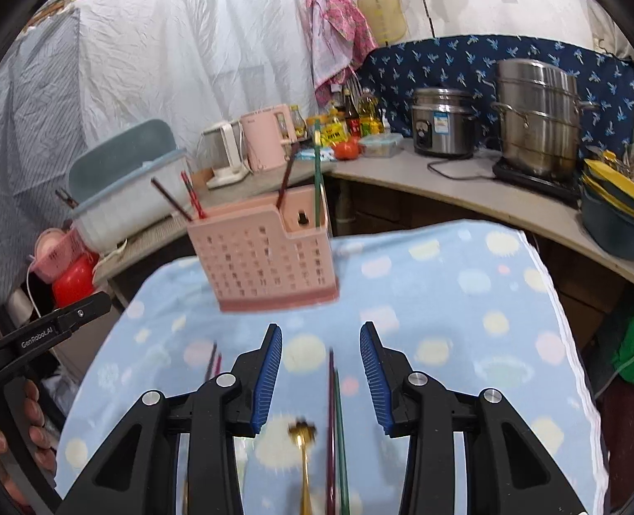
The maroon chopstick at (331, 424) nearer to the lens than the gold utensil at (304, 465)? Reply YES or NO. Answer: NO.
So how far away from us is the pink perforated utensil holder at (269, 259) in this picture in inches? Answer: 12.7
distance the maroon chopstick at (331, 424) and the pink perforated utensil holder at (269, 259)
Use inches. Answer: 8.2
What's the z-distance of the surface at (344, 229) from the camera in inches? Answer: 42.3
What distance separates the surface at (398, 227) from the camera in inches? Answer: 34.6
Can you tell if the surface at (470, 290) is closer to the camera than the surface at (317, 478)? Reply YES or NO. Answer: NO.
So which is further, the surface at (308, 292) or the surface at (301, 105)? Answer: surface at (301, 105)
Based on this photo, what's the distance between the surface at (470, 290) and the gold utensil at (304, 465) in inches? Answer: 11.2
